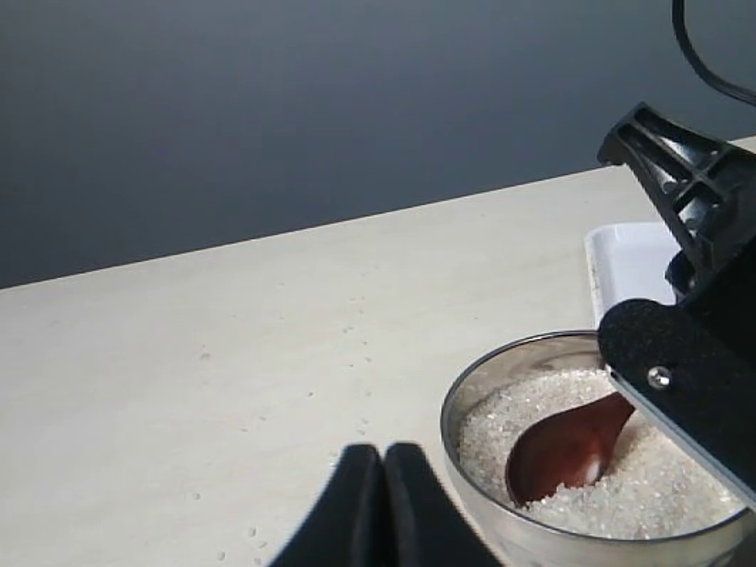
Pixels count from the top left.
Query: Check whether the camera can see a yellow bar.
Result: No
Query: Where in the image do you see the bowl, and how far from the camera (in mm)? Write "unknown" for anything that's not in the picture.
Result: <568, 563>, 281 millimetres
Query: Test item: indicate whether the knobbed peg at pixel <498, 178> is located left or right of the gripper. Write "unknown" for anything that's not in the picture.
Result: unknown
